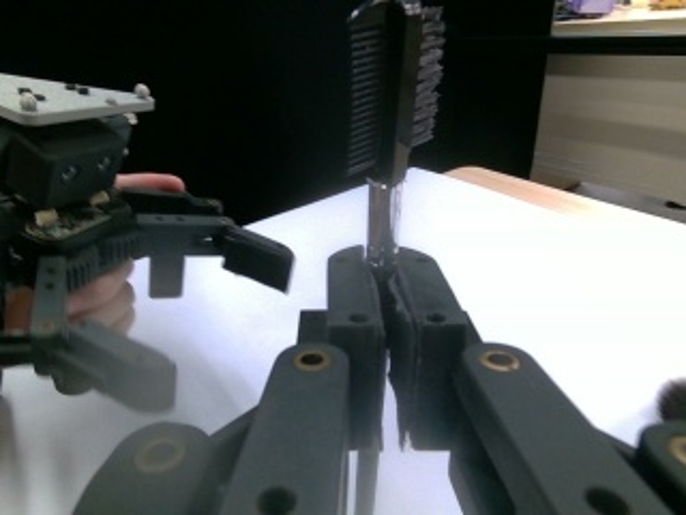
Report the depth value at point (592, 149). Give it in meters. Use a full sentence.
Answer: As far as I can tell, point (592, 149) is 1.540 m from the camera.
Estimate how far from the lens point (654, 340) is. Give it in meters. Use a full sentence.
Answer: The distance from the camera to point (654, 340) comes out to 0.298 m.
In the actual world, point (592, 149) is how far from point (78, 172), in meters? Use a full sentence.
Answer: The distance from point (592, 149) to point (78, 172) is 1.667 m.
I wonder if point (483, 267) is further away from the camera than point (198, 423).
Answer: Yes
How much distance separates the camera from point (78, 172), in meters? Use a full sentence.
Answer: Point (78, 172) is at a depth of 0.199 m.
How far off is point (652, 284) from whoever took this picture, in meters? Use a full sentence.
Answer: The picture puts point (652, 284) at a depth of 0.349 m.
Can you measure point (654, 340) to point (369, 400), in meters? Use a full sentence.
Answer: From point (654, 340) to point (369, 400) it is 0.291 m.
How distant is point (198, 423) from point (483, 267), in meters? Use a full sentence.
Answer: A string stretched from point (483, 267) to point (198, 423) would measure 0.255 m.
